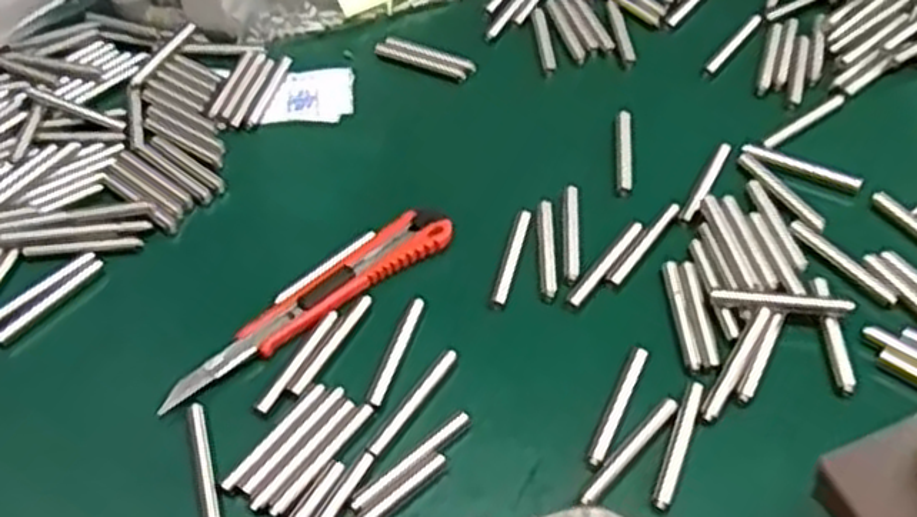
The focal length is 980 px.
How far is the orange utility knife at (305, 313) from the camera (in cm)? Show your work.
Edge pixels: (162, 402), (453, 225)
True span parallel to the image plane ≈ 15.5 cm
Span in pixels = √((453 - 162)² + (402 - 225)²) = 341 px
Depth = focal length × true span / span in pixels = 980 × 15.5 / 341 = 44.5 cm
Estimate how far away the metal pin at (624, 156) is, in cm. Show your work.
Edge pixels: (623, 110), (625, 192)
True span parallel to the image plane ≈ 4.2 cm
Span in pixels = √((625 - 623)² + (192 - 110)²) = 82 px
Depth = focal length × true span / span in pixels = 980 × 4.2 / 82 = 50.2 cm
